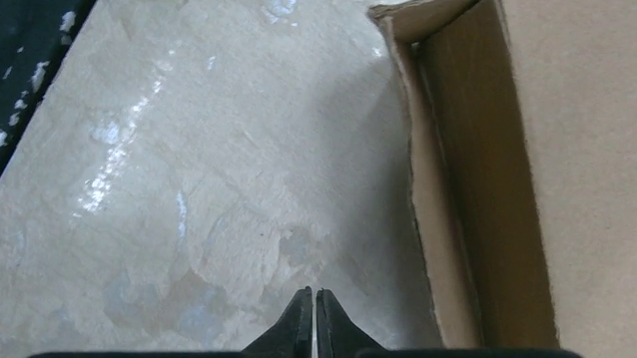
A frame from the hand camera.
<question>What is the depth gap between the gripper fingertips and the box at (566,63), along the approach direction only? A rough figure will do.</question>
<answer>roughly 1 centimeter</answer>
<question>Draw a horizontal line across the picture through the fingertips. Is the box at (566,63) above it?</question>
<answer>yes</answer>
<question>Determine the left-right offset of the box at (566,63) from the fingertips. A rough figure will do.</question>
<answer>right: 6 centimeters</answer>
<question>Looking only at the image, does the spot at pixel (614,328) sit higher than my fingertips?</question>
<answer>no</answer>
